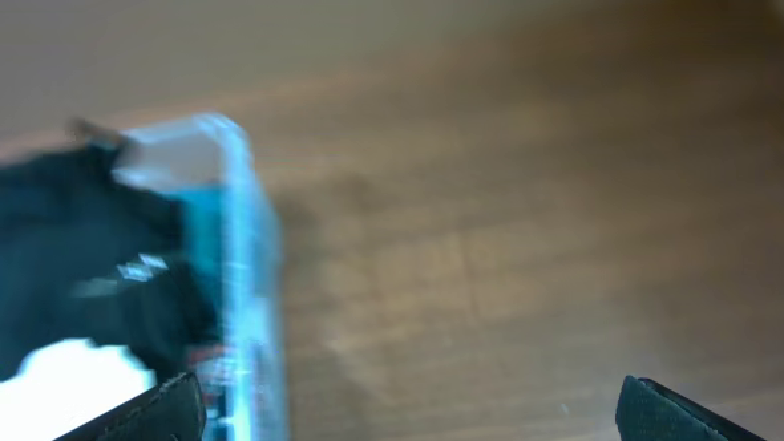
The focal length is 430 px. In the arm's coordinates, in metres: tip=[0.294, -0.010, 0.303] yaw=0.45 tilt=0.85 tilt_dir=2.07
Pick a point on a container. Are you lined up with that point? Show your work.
Container: pixel (190, 154)
Going straight down, the gripper lands at: (442, 423)
Gap right in the picture: about -0.242 m
Gap up in the picture: about 0.237 m
Picture right, in the arm's axes = (cos(yaw), sin(yaw)) = (cos(0.45), sin(0.45)) = (0.900, 0.435)
Picture up, in the arm's axes = (-sin(yaw), cos(yaw)) = (-0.435, 0.900)
Move = gap right * picture right + gap up * picture up = -0.242 * (0.900, 0.435) + 0.237 * (-0.435, 0.900) = (-0.321, 0.108) m
Goal = tip + move = (0.294, -0.010) + (-0.321, 0.108) = (-0.027, 0.098) m
Length of the move = sqrt((-0.321)^2 + 0.108^2) = 0.339 m
Lined up (within 0.02 m)? 0.339 >= 0.02, so no
